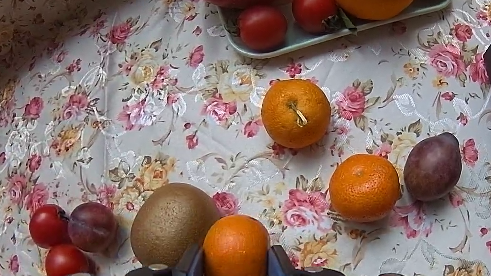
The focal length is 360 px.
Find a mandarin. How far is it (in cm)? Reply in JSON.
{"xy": [364, 186], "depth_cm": 18.2}
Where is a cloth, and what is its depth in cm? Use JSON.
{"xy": [32, 52], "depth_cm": 31.9}
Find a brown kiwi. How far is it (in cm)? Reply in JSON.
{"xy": [176, 218], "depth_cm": 19.4}
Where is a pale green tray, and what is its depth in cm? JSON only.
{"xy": [298, 39], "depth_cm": 24.4}
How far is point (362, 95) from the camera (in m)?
0.226
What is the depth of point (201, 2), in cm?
27.4
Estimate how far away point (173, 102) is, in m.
0.259
